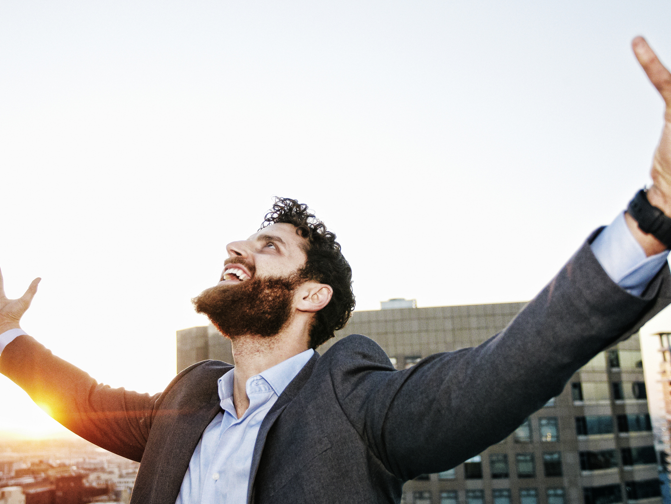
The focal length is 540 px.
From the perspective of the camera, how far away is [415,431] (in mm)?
1338

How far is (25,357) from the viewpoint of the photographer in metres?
2.45

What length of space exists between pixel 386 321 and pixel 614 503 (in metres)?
25.1

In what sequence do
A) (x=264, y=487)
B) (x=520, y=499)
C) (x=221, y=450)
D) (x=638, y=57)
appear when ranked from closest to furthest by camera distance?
(x=638, y=57), (x=264, y=487), (x=221, y=450), (x=520, y=499)

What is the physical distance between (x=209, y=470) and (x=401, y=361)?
165ft

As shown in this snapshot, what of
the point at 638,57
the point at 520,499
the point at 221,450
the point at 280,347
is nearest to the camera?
the point at 638,57

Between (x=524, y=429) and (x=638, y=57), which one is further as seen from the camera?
(x=524, y=429)

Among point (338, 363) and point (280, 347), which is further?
point (280, 347)

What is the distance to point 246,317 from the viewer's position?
2254 millimetres

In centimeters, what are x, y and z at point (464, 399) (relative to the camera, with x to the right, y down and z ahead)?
(28, 33, 122)

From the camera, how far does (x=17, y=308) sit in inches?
105

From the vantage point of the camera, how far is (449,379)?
4.18 feet

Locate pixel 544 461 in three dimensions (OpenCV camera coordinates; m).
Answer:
(17.97, 18.23, 48.84)

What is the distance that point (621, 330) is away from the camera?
3.73 feet

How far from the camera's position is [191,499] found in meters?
1.89

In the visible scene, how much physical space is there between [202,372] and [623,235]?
181cm

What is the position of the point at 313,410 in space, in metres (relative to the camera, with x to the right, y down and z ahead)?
(-0.07, 0.49, 1.66)

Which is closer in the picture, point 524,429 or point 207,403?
point 207,403

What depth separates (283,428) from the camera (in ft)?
5.57

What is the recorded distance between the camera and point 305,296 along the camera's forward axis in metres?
2.41

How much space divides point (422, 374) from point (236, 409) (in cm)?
101

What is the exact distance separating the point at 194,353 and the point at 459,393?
6023cm

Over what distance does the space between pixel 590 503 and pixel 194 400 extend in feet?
181
